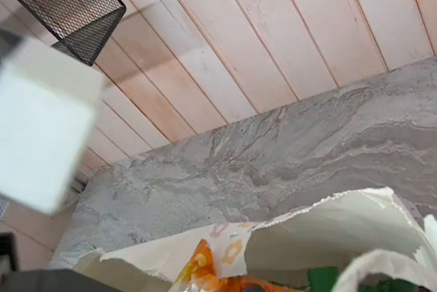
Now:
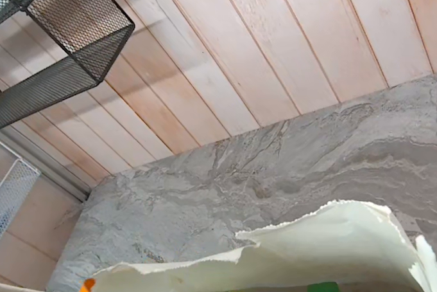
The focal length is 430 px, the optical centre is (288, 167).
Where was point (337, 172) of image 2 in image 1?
[335, 158]
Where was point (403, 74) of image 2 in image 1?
[403, 56]
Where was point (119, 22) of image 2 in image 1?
[110, 5]
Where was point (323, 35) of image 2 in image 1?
[320, 16]
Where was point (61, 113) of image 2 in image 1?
hidden
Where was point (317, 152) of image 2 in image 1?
[315, 138]
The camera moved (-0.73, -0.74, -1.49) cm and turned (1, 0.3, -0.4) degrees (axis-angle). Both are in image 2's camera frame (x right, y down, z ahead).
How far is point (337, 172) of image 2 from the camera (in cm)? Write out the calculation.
In image 1: (335, 158)
Lens distortion: small
Corrected for the turn = (335, 158) rotated by (-1, -0.3, 0.4) degrees = (333, 166)
Parallax in y = 166 - 172 = -6 px, too small to triangulate
Depth ≈ 58.0 cm
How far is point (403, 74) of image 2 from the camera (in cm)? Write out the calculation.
In image 1: (403, 56)
Lens distortion: small, but non-square pixels can throw off triangulation
Depth ≈ 60.4 cm
